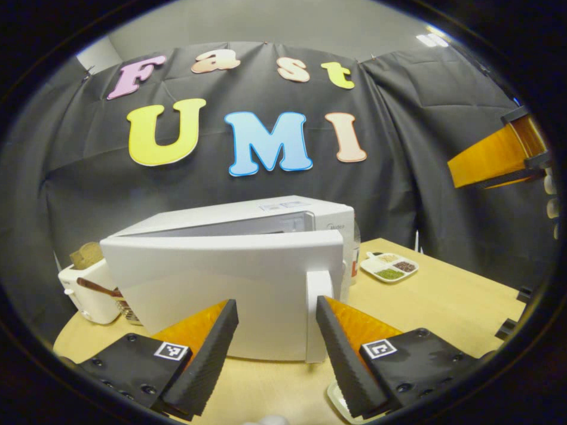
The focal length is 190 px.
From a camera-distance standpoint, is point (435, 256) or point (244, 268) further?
point (435, 256)

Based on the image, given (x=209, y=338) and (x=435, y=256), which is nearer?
(x=209, y=338)

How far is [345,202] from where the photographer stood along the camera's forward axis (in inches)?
33.46

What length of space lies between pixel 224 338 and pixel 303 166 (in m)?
0.80

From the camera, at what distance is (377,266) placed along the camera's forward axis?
53.3 centimetres

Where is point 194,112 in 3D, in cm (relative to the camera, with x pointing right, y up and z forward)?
(-36.9, 48.4, 64.0)

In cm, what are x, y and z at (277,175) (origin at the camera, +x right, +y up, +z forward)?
(-2.4, 17.7, 78.2)

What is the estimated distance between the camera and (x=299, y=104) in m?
0.81

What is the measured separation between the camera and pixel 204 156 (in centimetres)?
66.8

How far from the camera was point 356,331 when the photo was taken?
8.4 cm

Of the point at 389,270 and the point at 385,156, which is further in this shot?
the point at 385,156

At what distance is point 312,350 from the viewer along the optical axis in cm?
14.4

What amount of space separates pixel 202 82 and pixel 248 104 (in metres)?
0.29

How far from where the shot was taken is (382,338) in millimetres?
72

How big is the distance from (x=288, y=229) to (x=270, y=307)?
0.15 m

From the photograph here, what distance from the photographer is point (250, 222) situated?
284mm

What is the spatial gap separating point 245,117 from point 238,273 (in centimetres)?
77.7

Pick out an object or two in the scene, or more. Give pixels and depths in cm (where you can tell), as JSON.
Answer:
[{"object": "door", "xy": [215, 285], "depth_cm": 17.4}, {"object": "white toaster", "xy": [85, 293]}]
